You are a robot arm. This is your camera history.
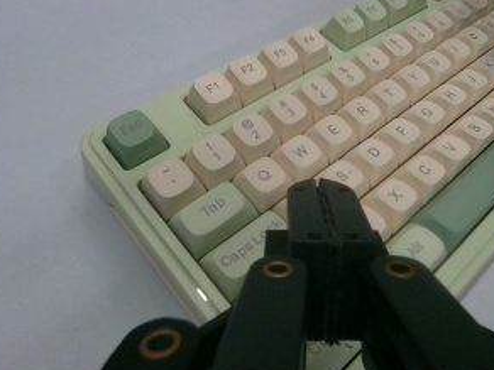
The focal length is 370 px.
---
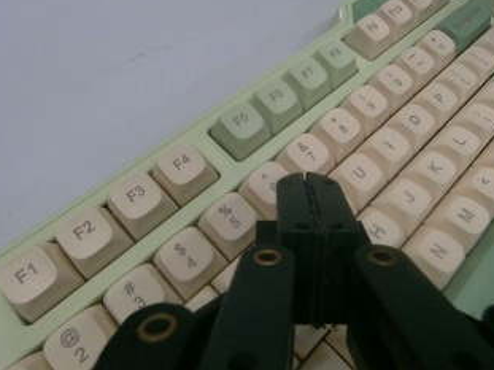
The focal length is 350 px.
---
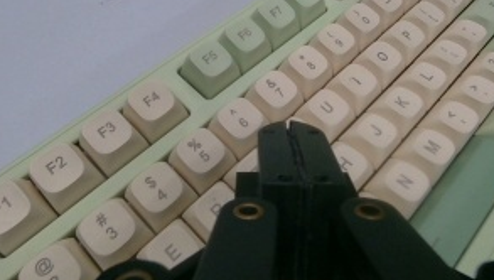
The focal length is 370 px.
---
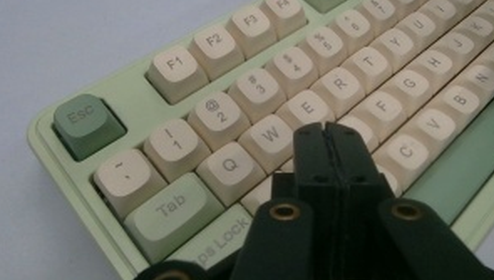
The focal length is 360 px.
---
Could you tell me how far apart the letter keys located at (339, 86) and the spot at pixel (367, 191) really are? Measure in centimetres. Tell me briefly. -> Around 8.0 cm.
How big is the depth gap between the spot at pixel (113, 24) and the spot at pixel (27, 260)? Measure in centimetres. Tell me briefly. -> 6.9 cm, approximately.
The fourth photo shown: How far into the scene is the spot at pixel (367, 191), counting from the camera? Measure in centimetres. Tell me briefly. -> 7.2 cm.
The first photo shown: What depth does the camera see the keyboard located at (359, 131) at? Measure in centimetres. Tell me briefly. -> Looks like 15.5 cm.
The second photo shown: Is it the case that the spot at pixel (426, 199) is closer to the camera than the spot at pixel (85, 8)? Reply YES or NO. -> YES
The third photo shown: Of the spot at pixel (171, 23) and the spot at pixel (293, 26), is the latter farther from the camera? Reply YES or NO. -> NO
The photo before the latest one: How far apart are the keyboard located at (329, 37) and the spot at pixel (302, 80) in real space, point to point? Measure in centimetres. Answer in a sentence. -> It comes to 2.6 cm.
